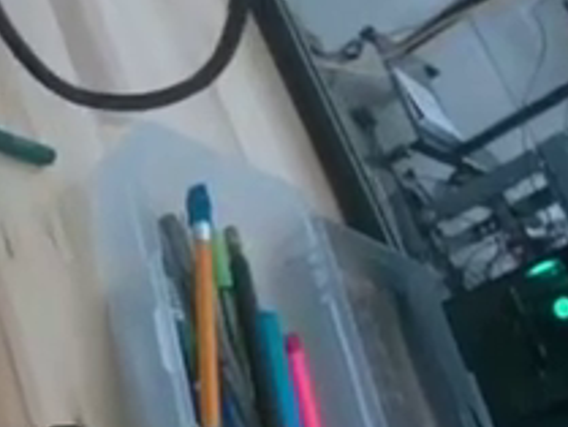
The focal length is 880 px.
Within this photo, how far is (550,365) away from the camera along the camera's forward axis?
2861mm

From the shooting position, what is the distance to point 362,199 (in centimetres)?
60.5

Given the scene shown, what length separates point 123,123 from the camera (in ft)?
1.445

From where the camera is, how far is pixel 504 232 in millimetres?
3363

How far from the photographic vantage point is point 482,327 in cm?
298.8

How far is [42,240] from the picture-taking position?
345 millimetres

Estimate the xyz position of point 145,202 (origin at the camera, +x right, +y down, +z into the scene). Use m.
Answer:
(-0.056, -0.005, 0.356)

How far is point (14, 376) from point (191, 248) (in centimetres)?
12.5

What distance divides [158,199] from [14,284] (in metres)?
0.106

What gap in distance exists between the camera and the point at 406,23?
391.3cm

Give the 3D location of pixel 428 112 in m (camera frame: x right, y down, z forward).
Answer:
(0.509, -0.368, 3.611)

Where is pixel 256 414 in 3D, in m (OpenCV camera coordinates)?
(-0.012, 0.086, 0.380)

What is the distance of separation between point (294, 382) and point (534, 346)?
2.607m

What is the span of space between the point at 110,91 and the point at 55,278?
13.7 cm

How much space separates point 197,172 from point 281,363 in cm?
9.6

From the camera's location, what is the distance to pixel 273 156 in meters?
0.565

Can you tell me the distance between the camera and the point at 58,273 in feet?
1.130
